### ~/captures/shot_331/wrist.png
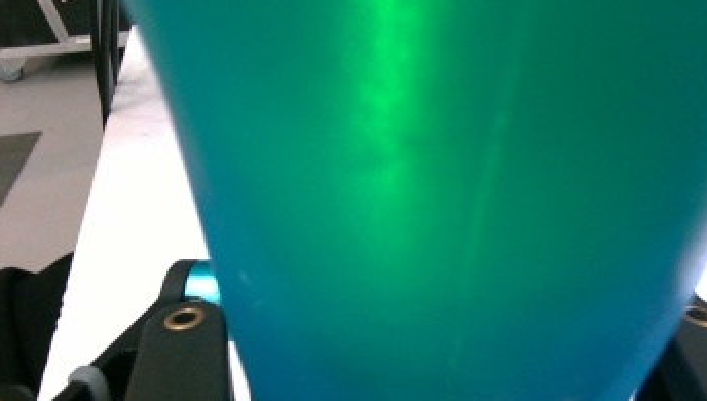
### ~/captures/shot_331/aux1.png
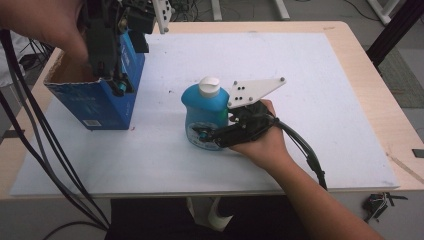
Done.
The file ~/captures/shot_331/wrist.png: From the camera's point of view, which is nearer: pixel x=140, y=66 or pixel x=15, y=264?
Pixel x=140, y=66.
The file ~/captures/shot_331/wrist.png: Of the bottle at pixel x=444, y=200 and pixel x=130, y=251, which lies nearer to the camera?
The bottle at pixel x=444, y=200.
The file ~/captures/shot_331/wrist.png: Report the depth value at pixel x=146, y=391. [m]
Roughly 0.06 m.
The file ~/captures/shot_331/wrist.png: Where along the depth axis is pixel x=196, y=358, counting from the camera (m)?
Roughly 0.07 m.
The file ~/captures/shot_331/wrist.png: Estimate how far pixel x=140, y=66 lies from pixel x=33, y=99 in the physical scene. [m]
Roughly 1.62 m.
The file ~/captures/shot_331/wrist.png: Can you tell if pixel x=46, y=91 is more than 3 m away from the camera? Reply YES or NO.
NO.
